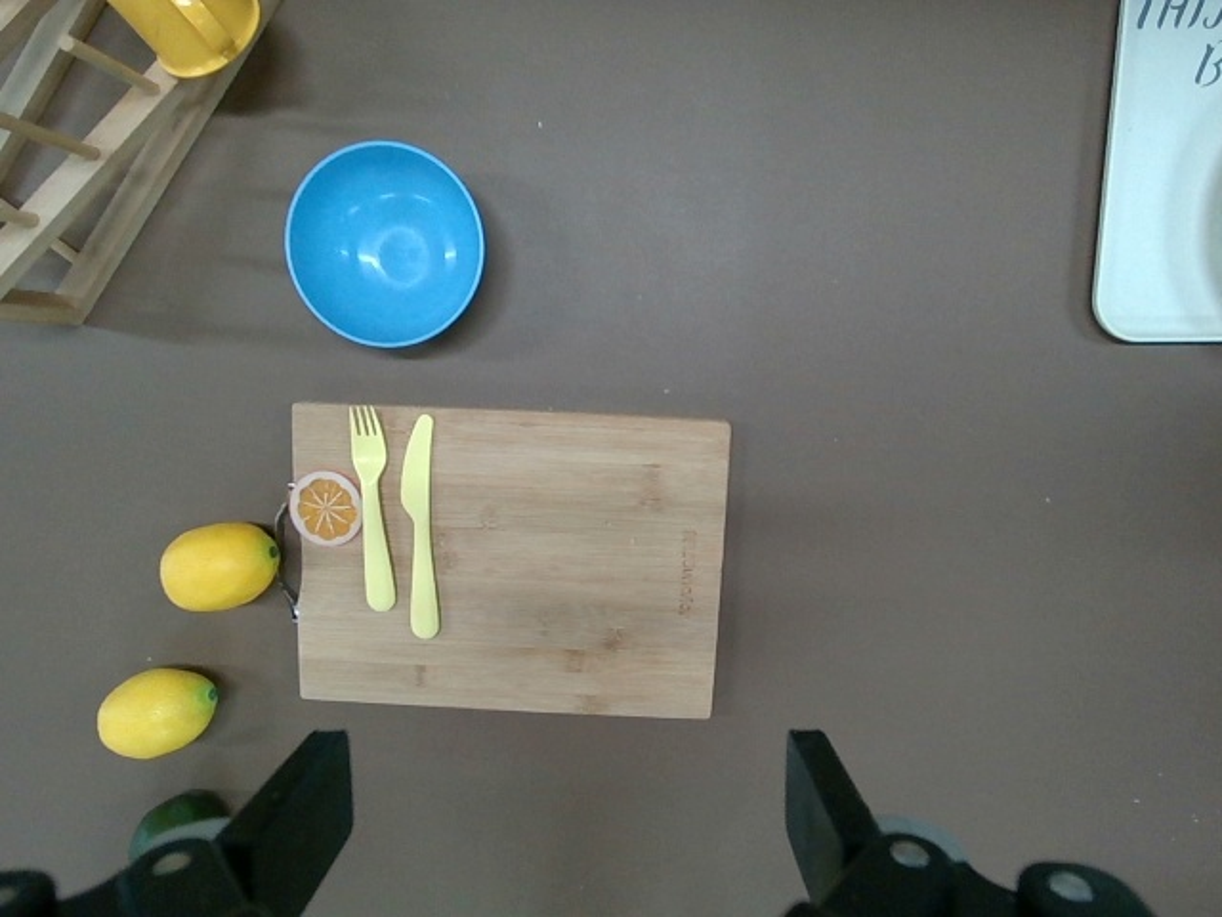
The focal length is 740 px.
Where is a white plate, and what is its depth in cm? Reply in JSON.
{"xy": [1159, 214], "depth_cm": 53.6}
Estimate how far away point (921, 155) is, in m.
0.533
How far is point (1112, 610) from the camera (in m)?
0.582
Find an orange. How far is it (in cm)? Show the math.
Position in the image: (325, 501)
Opposite edges: (325, 470), (325, 545)
Apparent span = 545 - 470 = 75 px
Physical span ≈ 5.8 cm
Depth = focal length * physical span / apparent span = 740 * 5.8 / 75 = 57.2 cm
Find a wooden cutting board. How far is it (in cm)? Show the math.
Position in the image: (579, 524)
Opposite edges: (302, 549), (720, 571)
Apparent span = sqrt((720 - 302)^2 + (571 - 549)^2) = 419 px
Physical span ≈ 32.2 cm
Depth = focal length * physical span / apparent span = 740 * 32.2 / 419 = 56.9 cm
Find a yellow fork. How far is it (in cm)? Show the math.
Position in the image: (363, 419)
Opposite edges: (366, 405), (379, 611)
Apparent span = sqrt((379 - 366)^2 + (611 - 405)^2) = 206 px
Physical span ≈ 15.9 cm
Depth = focal length * physical span / apparent span = 740 * 15.9 / 206 = 57.1 cm
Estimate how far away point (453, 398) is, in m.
0.563
